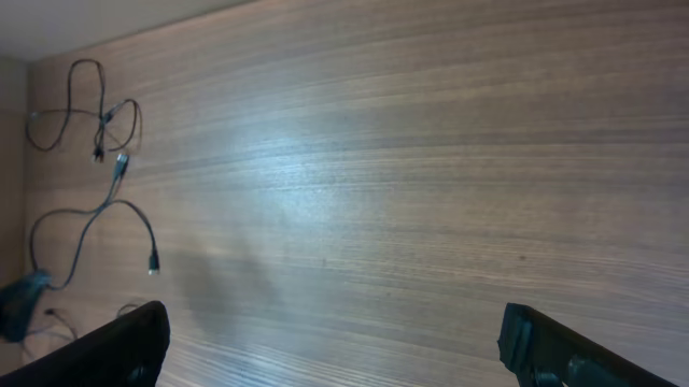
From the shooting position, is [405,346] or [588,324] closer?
[588,324]

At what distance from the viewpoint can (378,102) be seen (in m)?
0.434

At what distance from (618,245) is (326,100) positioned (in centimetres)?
36.0

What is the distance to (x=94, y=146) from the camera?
65.9cm

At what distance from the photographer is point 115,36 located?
628 mm

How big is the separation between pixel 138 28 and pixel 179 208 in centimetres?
32.6

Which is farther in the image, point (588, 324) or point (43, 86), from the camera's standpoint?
point (43, 86)

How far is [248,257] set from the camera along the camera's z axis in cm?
50.9

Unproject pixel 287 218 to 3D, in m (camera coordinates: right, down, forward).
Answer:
(-0.073, 0.036, 0.483)

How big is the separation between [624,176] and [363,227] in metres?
0.274

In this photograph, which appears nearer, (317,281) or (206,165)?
(317,281)

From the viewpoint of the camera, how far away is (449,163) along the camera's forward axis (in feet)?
1.308

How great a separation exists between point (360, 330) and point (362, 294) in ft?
0.152

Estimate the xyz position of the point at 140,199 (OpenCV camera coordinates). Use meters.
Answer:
(-0.348, 0.012, 0.604)

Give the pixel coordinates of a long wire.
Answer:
(94, 215)

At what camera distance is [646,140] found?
12.90 inches

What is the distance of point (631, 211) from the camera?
331 mm

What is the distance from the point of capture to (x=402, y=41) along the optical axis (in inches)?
16.68
